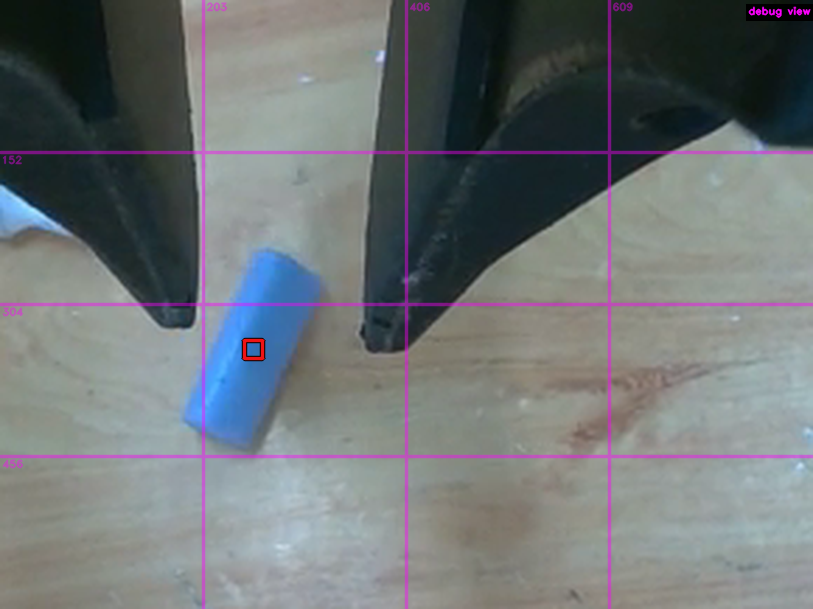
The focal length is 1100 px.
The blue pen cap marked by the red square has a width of 12 millimetres.
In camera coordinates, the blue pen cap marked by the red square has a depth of 172 millimetres.
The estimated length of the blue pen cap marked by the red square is 31 millimetres.
